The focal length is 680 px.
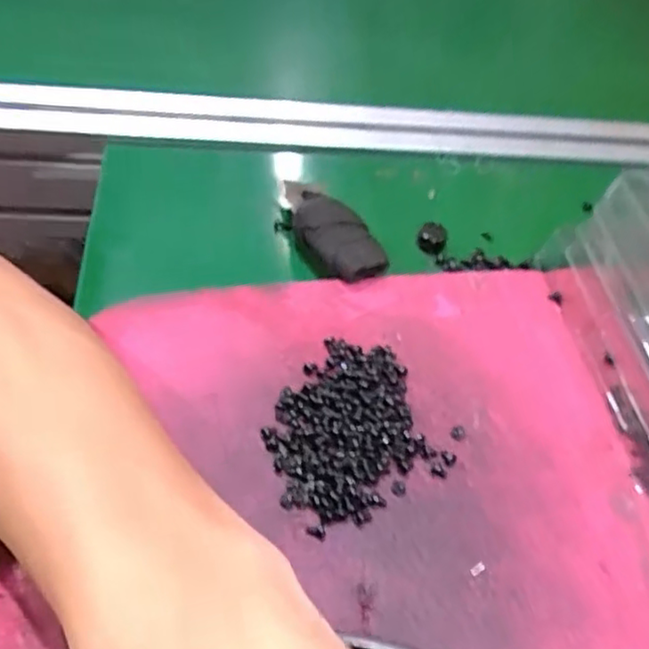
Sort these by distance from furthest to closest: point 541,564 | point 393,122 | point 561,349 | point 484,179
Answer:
point 393,122
point 484,179
point 561,349
point 541,564

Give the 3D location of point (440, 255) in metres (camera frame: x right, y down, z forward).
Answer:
(0.056, -0.033, 0.332)

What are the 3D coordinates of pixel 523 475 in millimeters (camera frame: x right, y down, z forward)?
(76, 58, 259)

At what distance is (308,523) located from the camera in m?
0.236

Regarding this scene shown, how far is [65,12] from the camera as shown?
442mm

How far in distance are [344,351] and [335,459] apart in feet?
0.169

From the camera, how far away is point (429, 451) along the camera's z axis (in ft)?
0.846

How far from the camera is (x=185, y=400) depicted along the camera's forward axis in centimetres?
25.8

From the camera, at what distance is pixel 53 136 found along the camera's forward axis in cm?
36.6

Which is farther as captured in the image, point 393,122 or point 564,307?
point 393,122

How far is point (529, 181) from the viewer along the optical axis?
372mm

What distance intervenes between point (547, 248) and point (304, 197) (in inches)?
4.86

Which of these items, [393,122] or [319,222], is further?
[393,122]

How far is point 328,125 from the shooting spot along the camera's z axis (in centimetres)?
40.1

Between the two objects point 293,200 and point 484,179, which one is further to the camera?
point 484,179

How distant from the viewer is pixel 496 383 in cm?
28.3

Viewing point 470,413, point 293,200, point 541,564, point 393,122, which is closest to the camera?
point 541,564

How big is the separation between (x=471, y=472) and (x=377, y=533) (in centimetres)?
4.5

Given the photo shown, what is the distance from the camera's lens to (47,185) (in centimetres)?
39.3

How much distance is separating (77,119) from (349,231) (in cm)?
18.1

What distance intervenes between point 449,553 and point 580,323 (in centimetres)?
13.0

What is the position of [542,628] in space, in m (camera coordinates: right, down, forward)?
(0.072, 0.101, 0.225)
